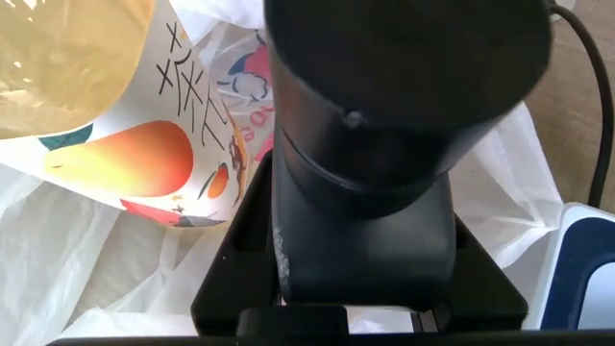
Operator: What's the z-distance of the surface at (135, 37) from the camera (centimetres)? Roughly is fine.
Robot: 8 centimetres
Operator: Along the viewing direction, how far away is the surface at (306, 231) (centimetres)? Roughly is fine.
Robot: 7 centimetres
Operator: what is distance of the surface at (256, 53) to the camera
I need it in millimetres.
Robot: 228 millimetres
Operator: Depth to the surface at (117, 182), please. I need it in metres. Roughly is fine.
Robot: 0.10 metres
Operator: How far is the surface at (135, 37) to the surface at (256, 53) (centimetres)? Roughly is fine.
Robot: 16 centimetres
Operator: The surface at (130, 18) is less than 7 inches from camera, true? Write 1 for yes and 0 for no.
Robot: 1
